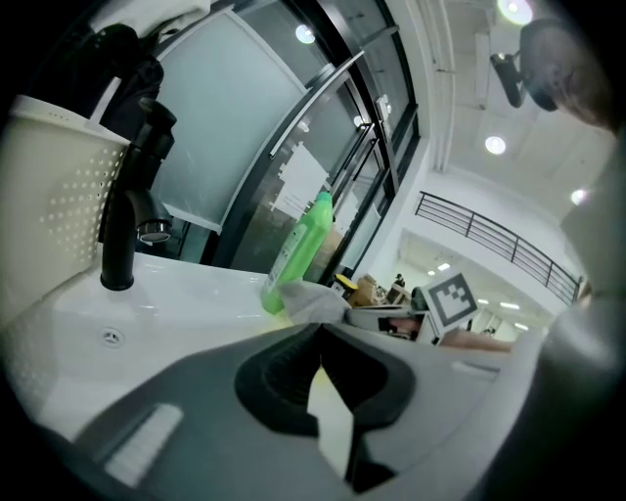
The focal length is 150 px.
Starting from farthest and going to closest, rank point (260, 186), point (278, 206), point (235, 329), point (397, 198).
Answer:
point (397, 198) > point (278, 206) > point (260, 186) > point (235, 329)

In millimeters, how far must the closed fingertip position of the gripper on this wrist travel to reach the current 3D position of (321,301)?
125

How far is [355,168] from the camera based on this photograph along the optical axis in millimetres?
1563

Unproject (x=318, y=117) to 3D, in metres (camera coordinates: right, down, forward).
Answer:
(0.011, -1.106, 0.982)

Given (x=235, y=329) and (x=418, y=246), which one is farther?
(x=418, y=246)

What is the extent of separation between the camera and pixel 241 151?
2.588 ft

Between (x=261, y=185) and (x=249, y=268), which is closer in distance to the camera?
(x=261, y=185)

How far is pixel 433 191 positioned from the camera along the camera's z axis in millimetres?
3579

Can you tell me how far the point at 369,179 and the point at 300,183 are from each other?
131.3cm

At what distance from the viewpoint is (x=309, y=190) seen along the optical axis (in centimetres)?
130.6

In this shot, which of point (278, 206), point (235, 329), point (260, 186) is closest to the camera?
point (235, 329)

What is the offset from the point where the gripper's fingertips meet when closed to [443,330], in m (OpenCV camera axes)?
(0.148, 0.044, 0.027)

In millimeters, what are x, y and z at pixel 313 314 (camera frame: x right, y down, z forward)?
(-6, 100, 223)

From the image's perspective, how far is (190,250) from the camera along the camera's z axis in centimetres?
93.1

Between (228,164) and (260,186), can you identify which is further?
(260,186)

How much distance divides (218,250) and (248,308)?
86.9 centimetres

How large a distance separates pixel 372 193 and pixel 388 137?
2.885ft

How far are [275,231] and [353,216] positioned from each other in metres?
1.309

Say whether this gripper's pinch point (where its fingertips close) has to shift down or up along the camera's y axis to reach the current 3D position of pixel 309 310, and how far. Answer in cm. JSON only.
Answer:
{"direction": "down", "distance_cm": 4.0}

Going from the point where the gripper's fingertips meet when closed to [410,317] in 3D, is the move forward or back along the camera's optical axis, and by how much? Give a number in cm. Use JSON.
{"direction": "forward", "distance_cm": 6.3}

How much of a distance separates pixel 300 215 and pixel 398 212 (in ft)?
7.994

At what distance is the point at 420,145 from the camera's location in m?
2.804

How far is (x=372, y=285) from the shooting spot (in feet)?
8.297

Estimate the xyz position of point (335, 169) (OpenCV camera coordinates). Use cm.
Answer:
(19.7, -85.1, 142.3)

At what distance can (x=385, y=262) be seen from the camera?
3729mm

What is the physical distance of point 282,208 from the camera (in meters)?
1.194

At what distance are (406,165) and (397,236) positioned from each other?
5.720ft
